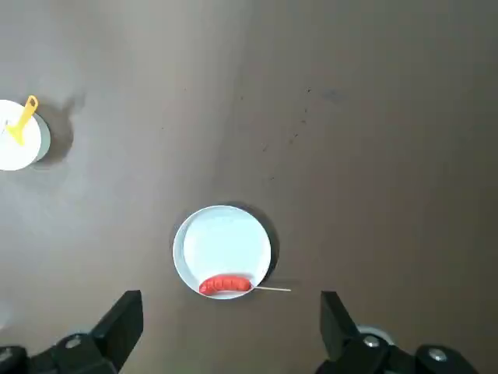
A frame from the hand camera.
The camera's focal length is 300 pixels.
tool tip to the plate near (222, 239):
42.5 centimeters
lateral correction for the sausage near (216, 284):
left by 5.5 centimeters
the sausage near (216, 284) approach depth from the jaw tips:
39.1 centimeters
